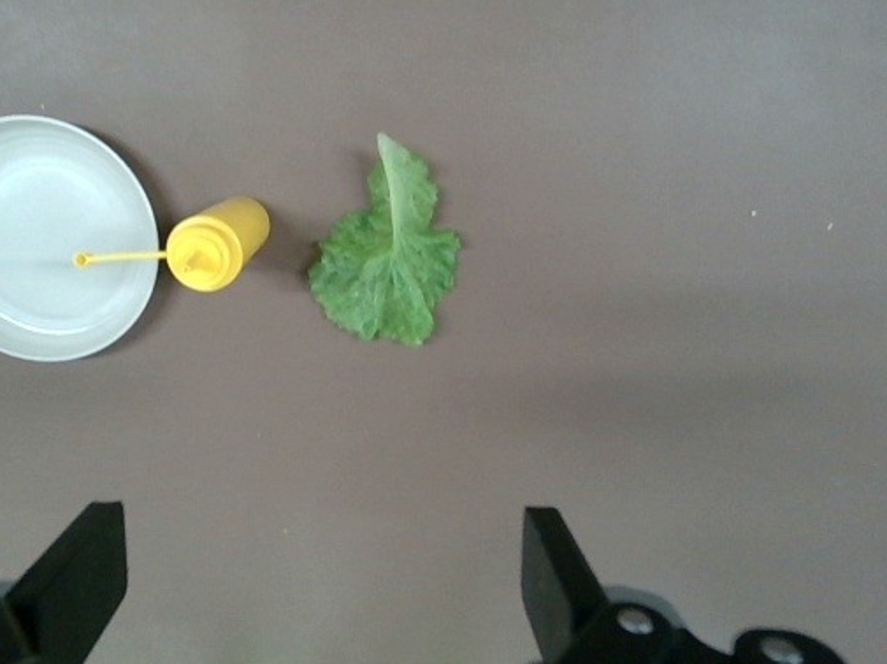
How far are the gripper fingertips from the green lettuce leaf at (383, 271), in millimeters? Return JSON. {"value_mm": 390}
